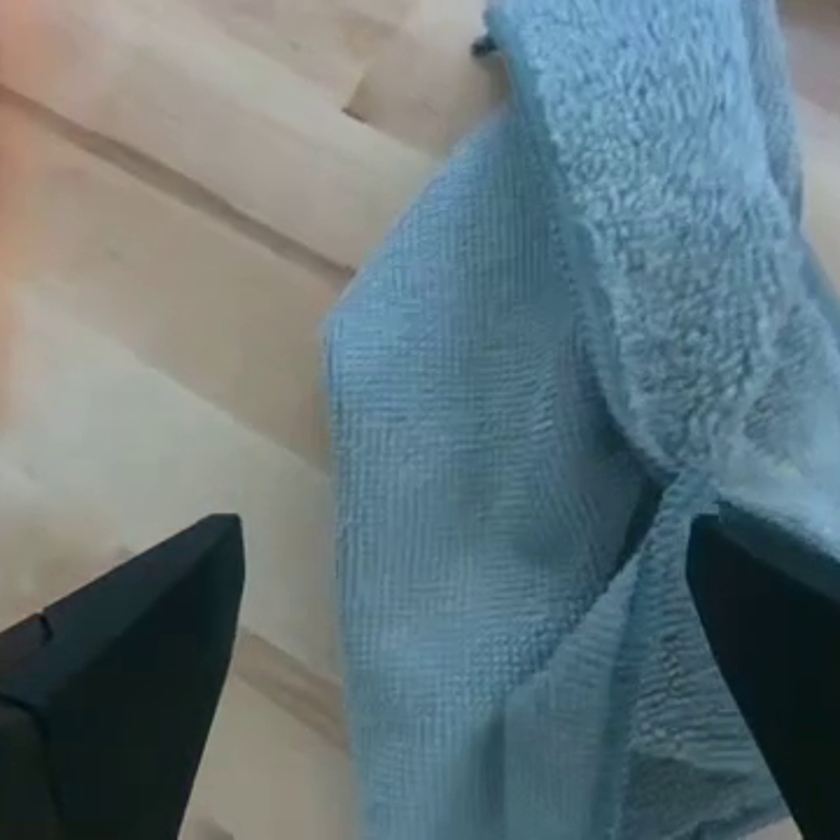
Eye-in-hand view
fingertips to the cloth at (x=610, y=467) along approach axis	42 mm
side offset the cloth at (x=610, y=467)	26 mm right
